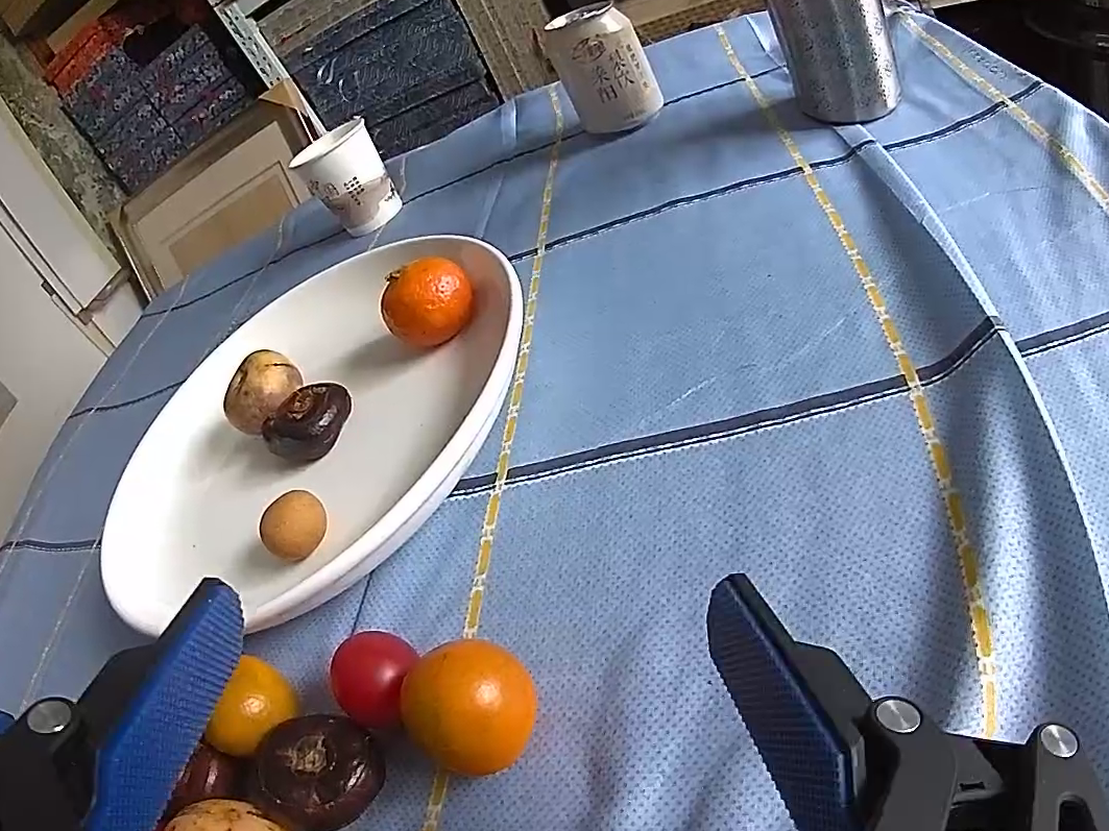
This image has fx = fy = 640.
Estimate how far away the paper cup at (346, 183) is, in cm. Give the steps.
Actual size ≈ 5.8 cm
Edges: (319, 199), (382, 165)
Size in the image = √((382 − 319)² + (199 − 165)²) = 72 px
Distance = focal length × actual size ÷ size in the image = 640 × 5.8 ÷ 72 = 51.6 cm
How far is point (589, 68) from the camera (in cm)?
39.2
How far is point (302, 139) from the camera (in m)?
1.249
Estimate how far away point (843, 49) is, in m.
0.275
